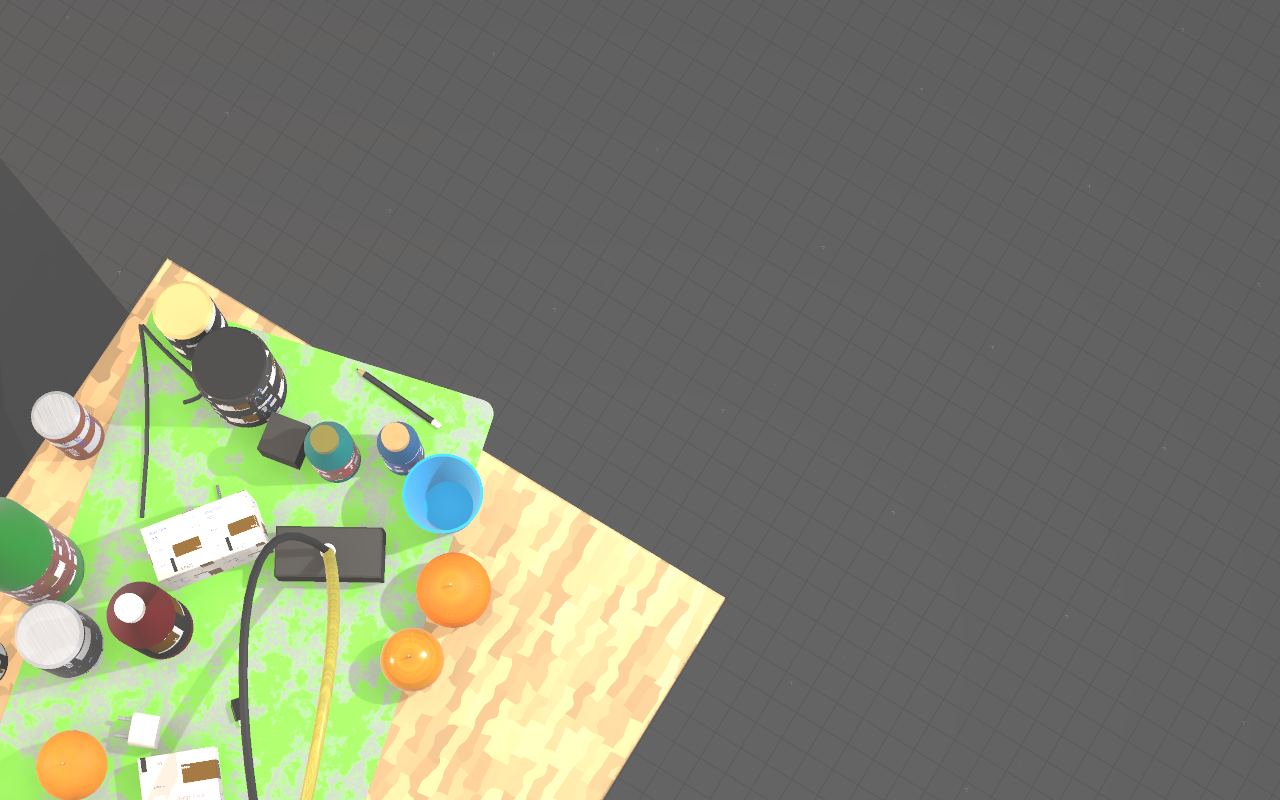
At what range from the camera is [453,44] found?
388.0cm

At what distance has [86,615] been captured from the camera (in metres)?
2.711

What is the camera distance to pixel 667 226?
3.821 metres

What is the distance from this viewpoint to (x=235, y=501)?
2691mm

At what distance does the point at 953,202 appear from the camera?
3830 millimetres

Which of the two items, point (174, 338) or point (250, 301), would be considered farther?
point (250, 301)

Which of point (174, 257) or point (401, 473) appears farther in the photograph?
point (174, 257)

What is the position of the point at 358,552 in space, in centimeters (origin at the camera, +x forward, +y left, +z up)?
(271.8, 31.0, -16.8)

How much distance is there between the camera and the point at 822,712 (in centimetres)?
366.8

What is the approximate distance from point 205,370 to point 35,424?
7.56 inches

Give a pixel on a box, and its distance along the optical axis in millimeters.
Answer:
[206,540], 2683 millimeters

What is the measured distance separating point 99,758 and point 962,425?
5.163 ft

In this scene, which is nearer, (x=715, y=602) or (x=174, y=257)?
(x=715, y=602)

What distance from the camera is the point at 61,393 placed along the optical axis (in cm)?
266.3

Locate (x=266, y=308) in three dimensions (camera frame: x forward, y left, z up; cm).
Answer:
(379.1, 57.4, 14.1)

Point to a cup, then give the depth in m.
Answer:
(443,493), 2.772 m

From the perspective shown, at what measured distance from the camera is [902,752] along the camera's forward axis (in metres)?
3.657

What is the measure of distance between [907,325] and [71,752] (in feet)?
5.280

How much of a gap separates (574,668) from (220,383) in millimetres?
500
